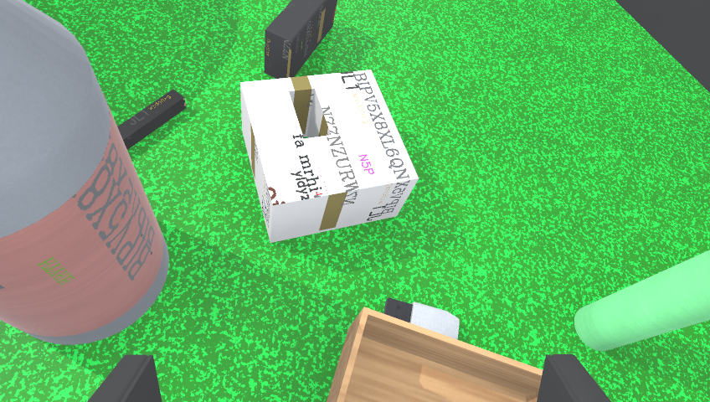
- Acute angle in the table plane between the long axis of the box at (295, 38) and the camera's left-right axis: 66 degrees
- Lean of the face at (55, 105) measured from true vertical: 31 degrees
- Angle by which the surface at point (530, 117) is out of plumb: 90 degrees
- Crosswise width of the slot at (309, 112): 1.3 cm
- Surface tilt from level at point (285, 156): 0 degrees
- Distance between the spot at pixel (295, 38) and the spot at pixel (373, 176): 9.7 cm
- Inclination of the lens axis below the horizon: 59 degrees
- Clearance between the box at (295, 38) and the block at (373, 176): 3.0 cm
